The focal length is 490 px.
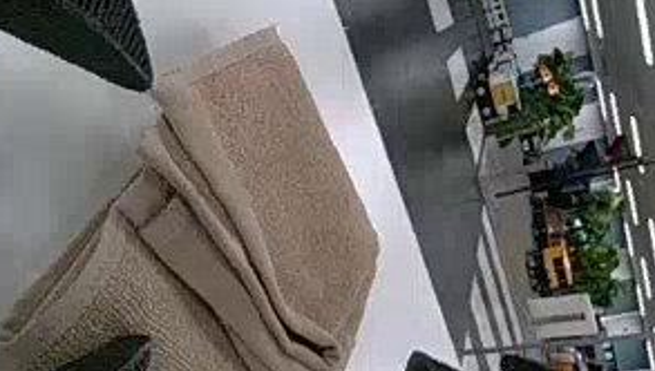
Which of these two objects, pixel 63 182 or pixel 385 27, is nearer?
pixel 63 182

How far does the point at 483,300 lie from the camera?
192.39 inches

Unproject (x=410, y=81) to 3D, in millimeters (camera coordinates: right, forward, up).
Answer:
(735, 4322, 916)

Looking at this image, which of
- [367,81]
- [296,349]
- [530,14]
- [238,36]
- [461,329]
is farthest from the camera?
[530,14]

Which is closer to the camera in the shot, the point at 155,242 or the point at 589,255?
the point at 155,242

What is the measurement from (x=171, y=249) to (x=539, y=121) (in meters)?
8.77

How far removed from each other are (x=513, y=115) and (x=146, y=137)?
8.79 meters

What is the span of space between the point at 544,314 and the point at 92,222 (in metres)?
7.68

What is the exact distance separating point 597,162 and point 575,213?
484.9 centimetres

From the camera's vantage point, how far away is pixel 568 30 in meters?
10.73

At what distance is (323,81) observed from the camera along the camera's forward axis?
459mm

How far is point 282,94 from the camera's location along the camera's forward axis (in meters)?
0.29

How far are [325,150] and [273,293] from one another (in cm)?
11.8

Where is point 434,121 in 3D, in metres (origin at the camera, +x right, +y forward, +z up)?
(1.069, 4.826, 0.630)

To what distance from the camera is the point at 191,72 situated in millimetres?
227

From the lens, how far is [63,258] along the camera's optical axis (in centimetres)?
18.8

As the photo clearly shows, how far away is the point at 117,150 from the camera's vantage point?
229 millimetres

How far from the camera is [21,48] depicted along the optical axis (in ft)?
0.65

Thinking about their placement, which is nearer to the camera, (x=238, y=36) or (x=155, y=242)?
(x=155, y=242)

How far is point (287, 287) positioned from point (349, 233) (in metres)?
0.08

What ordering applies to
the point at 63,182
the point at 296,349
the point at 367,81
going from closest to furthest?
the point at 63,182, the point at 296,349, the point at 367,81

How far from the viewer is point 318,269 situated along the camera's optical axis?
0.948ft

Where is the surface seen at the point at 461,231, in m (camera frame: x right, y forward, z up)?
(1.333, 4.751, -0.458)
